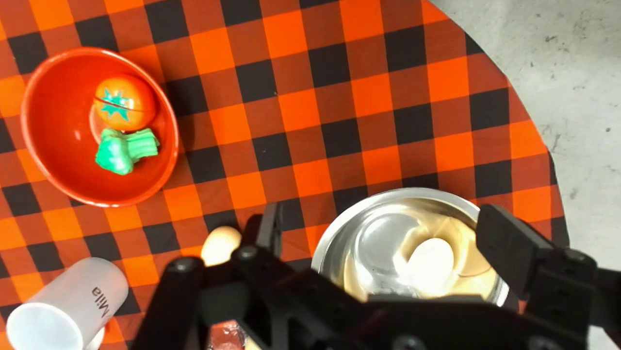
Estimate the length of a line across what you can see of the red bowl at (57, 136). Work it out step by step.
Actual span ~ 16.2 cm
Opposite edges: (53, 57), (147, 198)
Span in the image = sqrt((147 - 53)**2 + (198 - 57)**2) = 169 px
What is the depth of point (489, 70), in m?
0.38
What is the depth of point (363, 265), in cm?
44.4
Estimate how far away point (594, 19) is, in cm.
94.4
